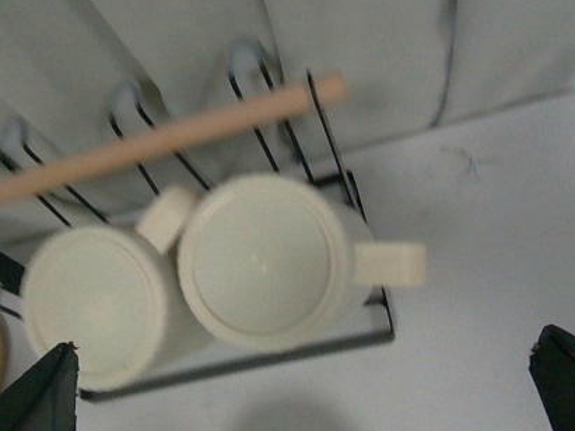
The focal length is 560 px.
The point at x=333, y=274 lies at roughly 22 centimeters from the camera.
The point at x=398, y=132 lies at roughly 41 centimeters from the camera.
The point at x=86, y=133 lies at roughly 32 centimeters from the camera.
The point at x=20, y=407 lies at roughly 8 centimeters from the camera.
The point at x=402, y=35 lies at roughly 31 centimeters from the camera.
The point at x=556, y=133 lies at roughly 39 centimeters from the camera.
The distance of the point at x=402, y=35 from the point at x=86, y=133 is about 19 centimeters.
